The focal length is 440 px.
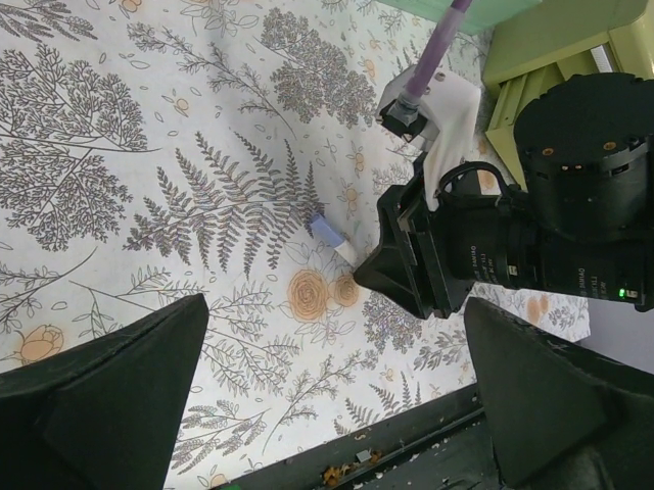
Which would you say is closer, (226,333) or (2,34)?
(2,34)

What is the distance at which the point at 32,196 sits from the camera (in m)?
0.224

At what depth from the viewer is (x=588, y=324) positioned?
755 millimetres

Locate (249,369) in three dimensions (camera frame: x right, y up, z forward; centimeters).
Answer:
(-5.2, -8.4, 29.7)

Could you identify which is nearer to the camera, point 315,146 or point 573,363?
point 573,363

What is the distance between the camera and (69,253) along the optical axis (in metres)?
0.232

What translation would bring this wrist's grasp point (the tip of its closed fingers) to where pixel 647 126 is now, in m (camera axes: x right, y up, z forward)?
(0.117, 0.065, 0.010)

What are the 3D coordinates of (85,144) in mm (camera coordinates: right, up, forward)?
(-132, 55, 243)

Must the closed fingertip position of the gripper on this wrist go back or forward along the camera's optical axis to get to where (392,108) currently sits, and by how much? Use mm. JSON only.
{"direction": "forward", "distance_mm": 91}

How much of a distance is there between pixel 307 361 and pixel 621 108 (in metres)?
0.251

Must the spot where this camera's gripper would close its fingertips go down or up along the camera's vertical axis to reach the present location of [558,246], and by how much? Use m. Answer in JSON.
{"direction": "up", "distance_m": 0.020}

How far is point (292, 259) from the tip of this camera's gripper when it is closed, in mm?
183

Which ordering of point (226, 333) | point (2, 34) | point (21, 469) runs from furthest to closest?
point (226, 333) > point (2, 34) > point (21, 469)

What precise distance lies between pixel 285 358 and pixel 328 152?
16.9 centimetres

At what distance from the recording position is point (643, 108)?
0.537 ft

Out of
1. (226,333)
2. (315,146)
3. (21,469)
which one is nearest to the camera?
(21,469)

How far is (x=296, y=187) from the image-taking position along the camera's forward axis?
1.116ft

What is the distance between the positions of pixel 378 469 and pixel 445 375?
12.0 centimetres

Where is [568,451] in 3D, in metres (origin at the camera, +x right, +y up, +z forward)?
(0.046, -0.039, 0.080)

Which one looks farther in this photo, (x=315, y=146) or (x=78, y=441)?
(x=315, y=146)

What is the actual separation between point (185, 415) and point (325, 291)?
0.447 ft

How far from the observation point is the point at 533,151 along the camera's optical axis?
7.02 inches

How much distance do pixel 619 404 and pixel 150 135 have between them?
268mm

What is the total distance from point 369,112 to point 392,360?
228 mm

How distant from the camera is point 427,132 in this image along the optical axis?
24.3cm

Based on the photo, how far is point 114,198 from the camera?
25.0cm

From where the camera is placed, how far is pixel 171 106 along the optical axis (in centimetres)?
27.8
